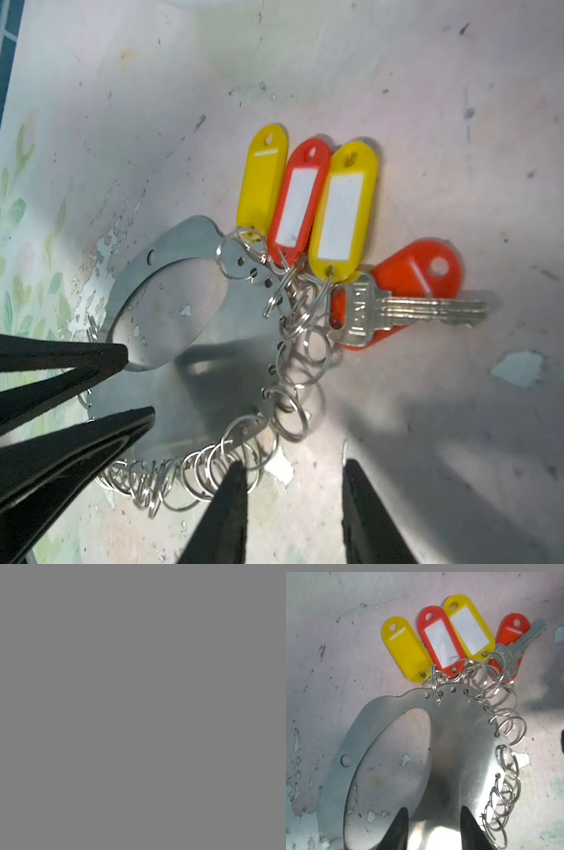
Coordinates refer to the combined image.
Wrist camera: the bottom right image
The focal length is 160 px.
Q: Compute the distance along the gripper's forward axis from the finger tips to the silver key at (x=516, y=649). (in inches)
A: 2.5 inches.
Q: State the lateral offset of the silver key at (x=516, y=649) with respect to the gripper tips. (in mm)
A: 64 millimetres right.
